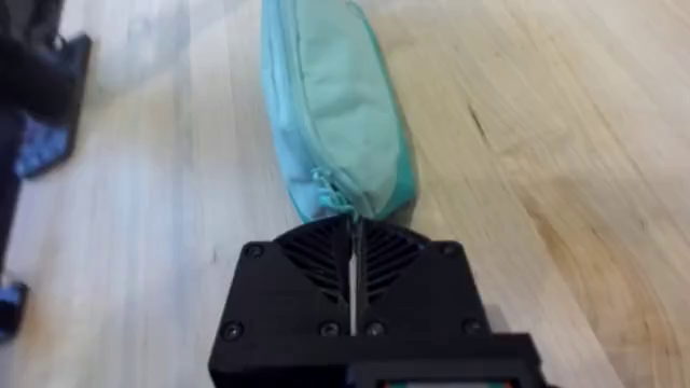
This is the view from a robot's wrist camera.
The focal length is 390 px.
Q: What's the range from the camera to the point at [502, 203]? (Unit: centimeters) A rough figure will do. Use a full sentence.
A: Along the camera's viewing axis, the point at [502, 203] is 24 cm out.
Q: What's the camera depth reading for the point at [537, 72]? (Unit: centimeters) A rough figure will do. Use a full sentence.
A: The camera sees the point at [537, 72] at a depth of 27 cm.
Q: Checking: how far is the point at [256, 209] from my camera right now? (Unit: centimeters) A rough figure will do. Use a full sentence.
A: In camera coordinates, the point at [256, 209] has a depth of 30 cm.
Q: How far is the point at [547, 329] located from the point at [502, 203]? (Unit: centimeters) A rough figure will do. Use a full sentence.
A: The segment joining the point at [547, 329] and the point at [502, 203] has a length of 7 cm.
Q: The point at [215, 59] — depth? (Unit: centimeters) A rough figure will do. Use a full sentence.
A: Along the camera's viewing axis, the point at [215, 59] is 40 cm out.
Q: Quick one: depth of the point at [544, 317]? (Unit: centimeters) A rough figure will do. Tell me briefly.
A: The depth of the point at [544, 317] is 20 cm.
